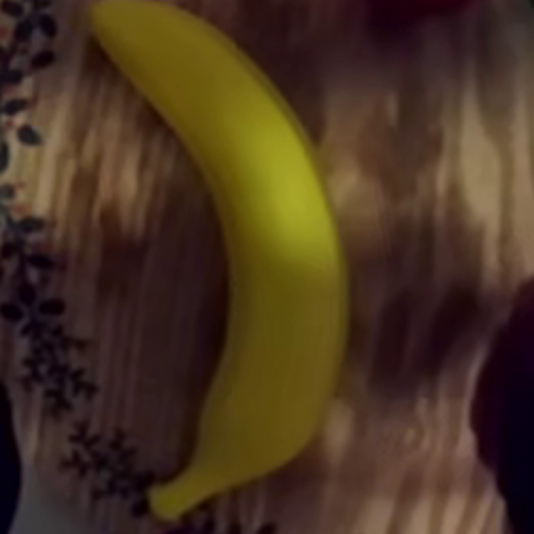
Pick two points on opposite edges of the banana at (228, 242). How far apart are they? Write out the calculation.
True span ≈ 12.5 cm
Endpoints: (201, 19), (258, 477)
Span in pixels = sqrt((258 - 201)^2 + (477 - 19)^2) = 462 px
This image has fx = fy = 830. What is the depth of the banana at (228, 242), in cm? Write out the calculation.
Depth = focal length * true span / span in pixels = 830 * 12.5 / 462 = 22.5 cm
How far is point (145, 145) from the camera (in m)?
0.232
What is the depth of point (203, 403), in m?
0.237
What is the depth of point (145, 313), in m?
0.234
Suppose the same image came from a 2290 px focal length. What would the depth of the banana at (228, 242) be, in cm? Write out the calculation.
Depth = focal length * true span / span in pixels = 2290 * 12.5 / 462 = 62.0 cm
